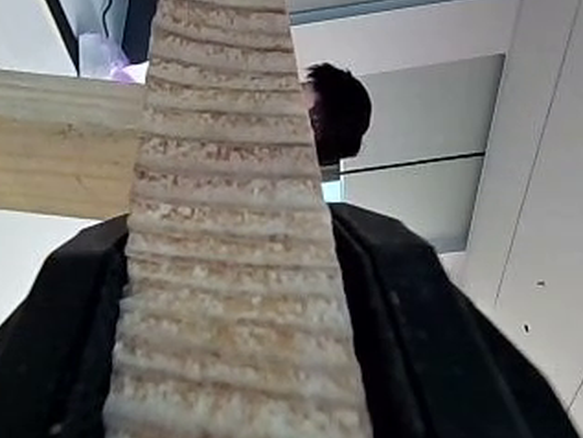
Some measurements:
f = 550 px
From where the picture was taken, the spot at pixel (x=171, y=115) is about 8.9 cm away.
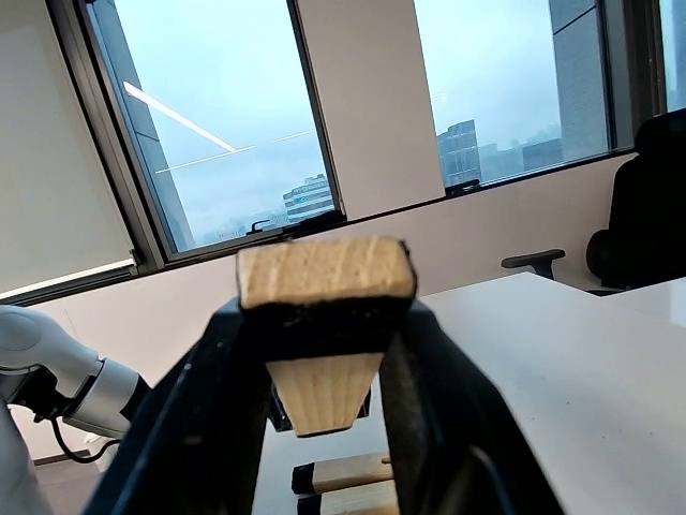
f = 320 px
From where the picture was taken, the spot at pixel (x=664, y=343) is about 48.6 cm away.
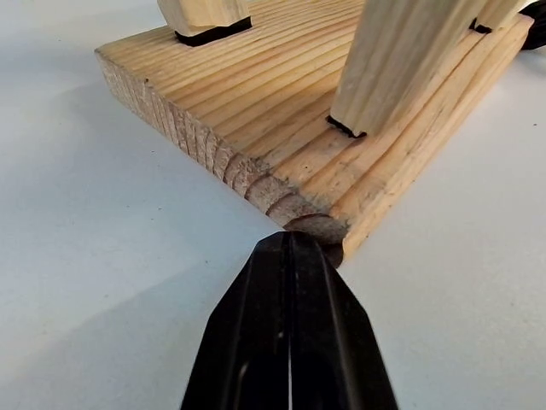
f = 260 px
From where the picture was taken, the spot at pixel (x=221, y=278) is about 10.0 cm away.
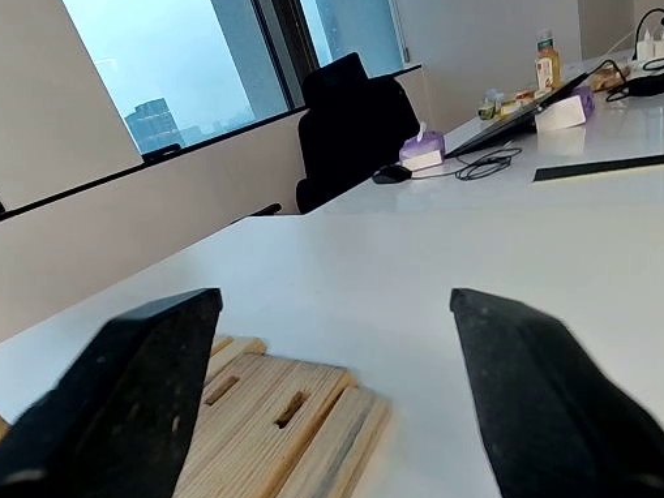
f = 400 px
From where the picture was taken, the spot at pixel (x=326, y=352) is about 38.1 cm away.
